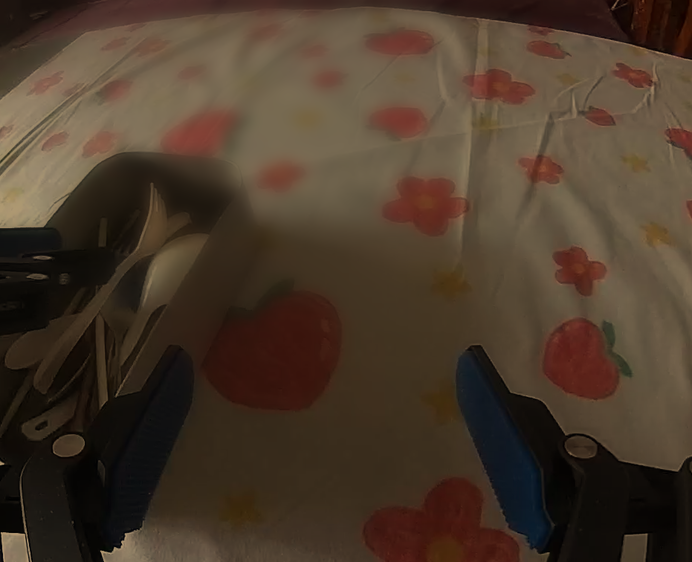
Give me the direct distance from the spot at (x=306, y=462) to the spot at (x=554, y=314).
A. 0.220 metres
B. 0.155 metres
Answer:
B. 0.155 metres
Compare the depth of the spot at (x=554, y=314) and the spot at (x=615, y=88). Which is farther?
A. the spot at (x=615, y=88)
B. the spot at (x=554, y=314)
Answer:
A. the spot at (x=615, y=88)
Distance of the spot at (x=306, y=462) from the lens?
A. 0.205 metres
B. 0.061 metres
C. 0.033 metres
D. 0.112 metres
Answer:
A. 0.205 metres
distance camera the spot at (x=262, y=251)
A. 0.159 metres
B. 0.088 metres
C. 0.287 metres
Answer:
C. 0.287 metres
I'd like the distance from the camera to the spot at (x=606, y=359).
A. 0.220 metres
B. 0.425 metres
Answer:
A. 0.220 metres
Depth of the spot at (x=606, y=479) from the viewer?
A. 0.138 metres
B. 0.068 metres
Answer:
B. 0.068 metres
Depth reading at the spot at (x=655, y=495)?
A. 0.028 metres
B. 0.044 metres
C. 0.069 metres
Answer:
C. 0.069 metres
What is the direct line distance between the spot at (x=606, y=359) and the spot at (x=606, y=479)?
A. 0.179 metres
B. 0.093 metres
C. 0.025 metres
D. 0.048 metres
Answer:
A. 0.179 metres
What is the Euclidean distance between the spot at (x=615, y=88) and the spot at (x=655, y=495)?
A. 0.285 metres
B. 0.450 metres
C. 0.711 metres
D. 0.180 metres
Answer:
B. 0.450 metres
